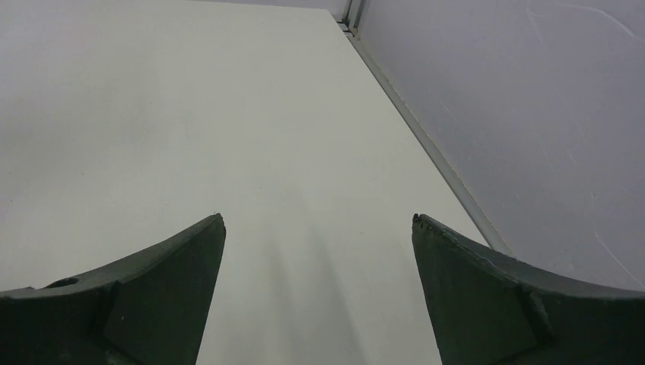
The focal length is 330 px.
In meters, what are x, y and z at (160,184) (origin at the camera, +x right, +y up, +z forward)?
(-0.129, -0.001, 0.265)

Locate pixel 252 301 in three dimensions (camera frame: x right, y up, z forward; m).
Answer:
(-0.046, -0.080, 0.221)

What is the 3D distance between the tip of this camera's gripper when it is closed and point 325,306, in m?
0.105

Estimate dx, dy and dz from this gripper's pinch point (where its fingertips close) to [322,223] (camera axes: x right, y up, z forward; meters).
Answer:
(0.003, -0.017, 0.123)

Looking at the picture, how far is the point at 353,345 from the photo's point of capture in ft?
0.710

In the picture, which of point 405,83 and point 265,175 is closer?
point 265,175

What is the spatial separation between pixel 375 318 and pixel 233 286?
0.332 ft

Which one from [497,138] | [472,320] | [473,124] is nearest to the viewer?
[472,320]

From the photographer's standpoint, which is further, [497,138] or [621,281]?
[497,138]

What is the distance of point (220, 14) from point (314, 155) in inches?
11.37

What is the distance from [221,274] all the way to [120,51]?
0.294 metres

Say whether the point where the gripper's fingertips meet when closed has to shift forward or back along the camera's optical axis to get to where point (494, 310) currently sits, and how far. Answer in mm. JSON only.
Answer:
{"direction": "back", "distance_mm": 70}

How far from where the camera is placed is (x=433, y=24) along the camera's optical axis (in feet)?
1.338

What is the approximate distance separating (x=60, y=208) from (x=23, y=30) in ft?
0.836

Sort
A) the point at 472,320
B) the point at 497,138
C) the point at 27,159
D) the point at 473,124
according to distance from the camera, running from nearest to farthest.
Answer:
the point at 472,320, the point at 27,159, the point at 497,138, the point at 473,124

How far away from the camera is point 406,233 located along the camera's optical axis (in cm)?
28.5

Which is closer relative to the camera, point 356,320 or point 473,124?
point 356,320

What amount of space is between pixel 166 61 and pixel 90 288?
363 millimetres

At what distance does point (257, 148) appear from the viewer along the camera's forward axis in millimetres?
311

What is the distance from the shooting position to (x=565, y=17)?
0.272 m

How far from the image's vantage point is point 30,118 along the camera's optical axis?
0.279 metres

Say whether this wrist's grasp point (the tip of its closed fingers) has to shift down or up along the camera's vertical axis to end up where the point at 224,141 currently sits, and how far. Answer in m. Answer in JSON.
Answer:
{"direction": "up", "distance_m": 0.056}

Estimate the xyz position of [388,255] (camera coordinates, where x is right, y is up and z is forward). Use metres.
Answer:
(0.055, -0.058, 0.266)

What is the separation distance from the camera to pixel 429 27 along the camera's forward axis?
41.6 centimetres

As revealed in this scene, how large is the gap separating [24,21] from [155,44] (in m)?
0.135

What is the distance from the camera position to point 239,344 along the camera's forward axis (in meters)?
0.203

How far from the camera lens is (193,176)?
276 mm
